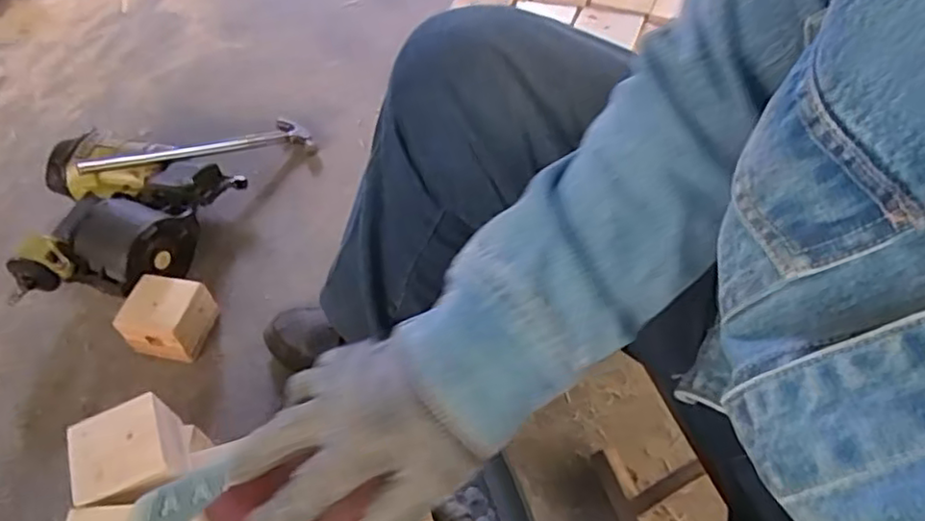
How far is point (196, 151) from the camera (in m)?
1.080
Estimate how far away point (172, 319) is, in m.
0.877
